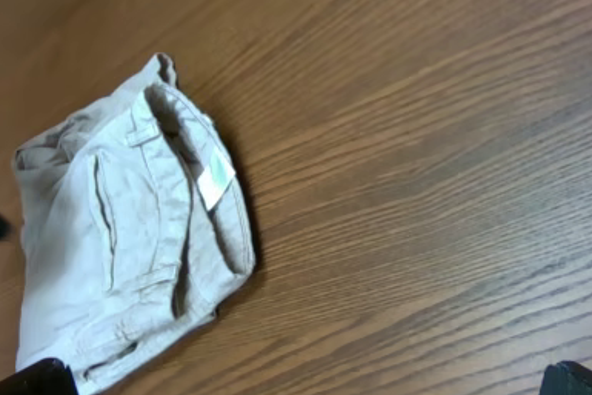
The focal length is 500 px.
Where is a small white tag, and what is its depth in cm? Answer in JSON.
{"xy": [216, 177], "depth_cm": 44.8}
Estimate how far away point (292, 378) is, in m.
0.372
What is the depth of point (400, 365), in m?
0.329
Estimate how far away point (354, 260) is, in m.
0.367
